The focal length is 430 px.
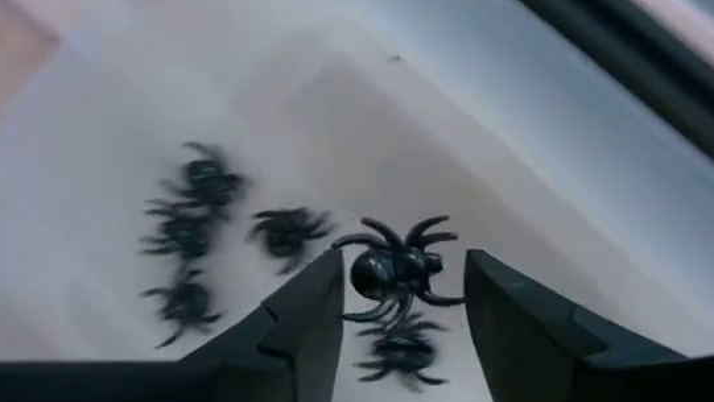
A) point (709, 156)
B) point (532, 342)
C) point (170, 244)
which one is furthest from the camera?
point (170, 244)

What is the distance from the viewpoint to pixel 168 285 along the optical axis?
171 millimetres

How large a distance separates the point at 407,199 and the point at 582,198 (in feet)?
0.198

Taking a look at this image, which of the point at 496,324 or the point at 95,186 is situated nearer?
the point at 496,324

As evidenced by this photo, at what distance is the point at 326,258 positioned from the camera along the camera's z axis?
0.099m

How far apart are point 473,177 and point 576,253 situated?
44 millimetres

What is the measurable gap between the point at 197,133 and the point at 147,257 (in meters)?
0.054

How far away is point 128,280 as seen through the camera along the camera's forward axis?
0.573ft

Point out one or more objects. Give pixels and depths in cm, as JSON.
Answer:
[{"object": "small black plastic spider", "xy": [396, 273], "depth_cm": 10.2}]

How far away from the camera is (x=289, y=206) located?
16.4 cm

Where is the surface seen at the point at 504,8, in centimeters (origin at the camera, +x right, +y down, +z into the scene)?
(5.4, -7.1, 15.4)

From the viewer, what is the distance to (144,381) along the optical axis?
3.4 centimetres

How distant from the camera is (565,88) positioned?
148 mm

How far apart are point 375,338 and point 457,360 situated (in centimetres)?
3.0

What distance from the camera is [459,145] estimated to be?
0.502 ft

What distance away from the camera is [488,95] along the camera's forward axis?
152mm

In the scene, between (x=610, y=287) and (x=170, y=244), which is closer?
(x=610, y=287)

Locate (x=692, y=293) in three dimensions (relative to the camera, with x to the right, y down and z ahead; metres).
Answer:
(0.112, 0.031, 0.137)
